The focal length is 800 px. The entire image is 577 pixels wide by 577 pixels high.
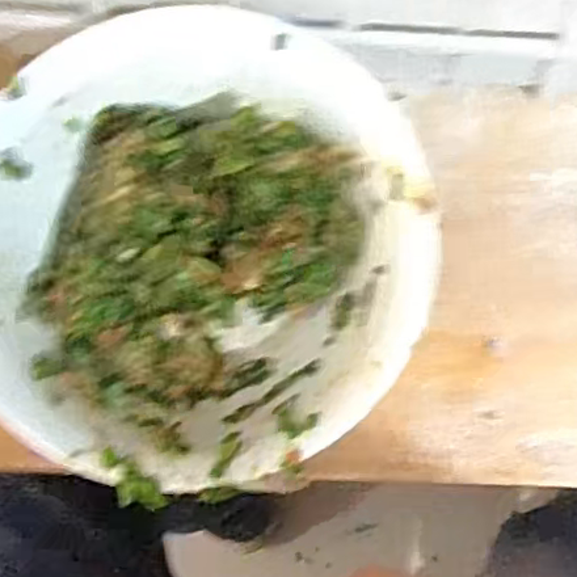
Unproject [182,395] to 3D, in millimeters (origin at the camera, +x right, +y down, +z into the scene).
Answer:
(-51, 53, 391)

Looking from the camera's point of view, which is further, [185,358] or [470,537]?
[470,537]

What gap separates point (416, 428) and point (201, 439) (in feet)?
0.37

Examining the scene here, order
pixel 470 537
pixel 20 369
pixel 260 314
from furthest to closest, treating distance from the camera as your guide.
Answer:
1. pixel 470 537
2. pixel 260 314
3. pixel 20 369

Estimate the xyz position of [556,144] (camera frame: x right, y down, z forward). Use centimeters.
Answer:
(14.9, -7.9, 44.4)

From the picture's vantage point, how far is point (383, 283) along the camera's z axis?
1.227ft

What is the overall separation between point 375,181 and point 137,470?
171 mm

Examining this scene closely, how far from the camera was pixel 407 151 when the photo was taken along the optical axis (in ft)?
1.21

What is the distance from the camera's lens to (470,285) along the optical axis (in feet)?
1.37

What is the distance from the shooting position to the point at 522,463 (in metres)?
0.39

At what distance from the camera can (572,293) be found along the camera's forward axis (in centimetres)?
41.1

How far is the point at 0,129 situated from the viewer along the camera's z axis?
1.305 ft

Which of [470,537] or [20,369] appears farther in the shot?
[470,537]

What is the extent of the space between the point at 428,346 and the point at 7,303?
20.7 centimetres

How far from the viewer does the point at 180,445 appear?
354 mm

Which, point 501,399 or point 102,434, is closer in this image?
point 102,434

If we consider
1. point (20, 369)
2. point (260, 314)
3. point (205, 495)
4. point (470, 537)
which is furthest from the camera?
point (470, 537)

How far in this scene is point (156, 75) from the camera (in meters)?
0.41

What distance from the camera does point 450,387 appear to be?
1.341 ft

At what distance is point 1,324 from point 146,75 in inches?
5.42

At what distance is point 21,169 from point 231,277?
11.1 centimetres

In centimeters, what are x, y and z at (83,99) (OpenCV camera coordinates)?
(-9.7, -8.9, 40.7)
